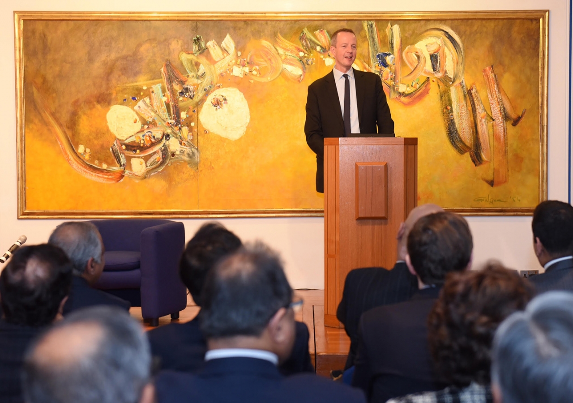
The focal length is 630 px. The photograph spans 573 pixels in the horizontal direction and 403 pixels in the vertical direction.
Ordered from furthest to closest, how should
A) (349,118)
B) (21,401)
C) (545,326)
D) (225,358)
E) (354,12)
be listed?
(354,12), (349,118), (21,401), (225,358), (545,326)

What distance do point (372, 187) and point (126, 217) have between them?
10.8 feet

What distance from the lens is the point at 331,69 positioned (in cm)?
641

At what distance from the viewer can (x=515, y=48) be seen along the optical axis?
6.50 metres

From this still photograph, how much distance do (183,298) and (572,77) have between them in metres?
4.55

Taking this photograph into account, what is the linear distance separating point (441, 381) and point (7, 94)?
234 inches

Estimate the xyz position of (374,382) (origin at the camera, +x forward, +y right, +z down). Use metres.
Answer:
(1.90, 0.27, 0.54)

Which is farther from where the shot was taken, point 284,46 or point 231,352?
point 284,46

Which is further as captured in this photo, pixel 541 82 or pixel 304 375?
pixel 541 82

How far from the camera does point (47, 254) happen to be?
2.05 m

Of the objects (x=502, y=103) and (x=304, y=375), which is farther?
(x=502, y=103)

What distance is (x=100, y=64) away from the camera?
639 cm

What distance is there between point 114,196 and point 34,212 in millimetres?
821

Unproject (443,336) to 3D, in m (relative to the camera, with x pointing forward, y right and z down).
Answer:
(1.42, 0.35, 0.30)

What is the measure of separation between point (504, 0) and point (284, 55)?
2.34 metres

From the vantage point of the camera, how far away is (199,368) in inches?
71.0

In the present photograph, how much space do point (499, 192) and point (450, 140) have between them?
743 millimetres

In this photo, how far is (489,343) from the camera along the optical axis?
1.37 meters

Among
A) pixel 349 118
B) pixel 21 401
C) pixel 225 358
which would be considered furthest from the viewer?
pixel 349 118

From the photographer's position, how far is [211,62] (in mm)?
6402

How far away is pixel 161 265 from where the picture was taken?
4.90 m

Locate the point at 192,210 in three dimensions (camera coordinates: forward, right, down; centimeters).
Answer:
(648, -97, 9)

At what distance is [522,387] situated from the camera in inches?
37.1
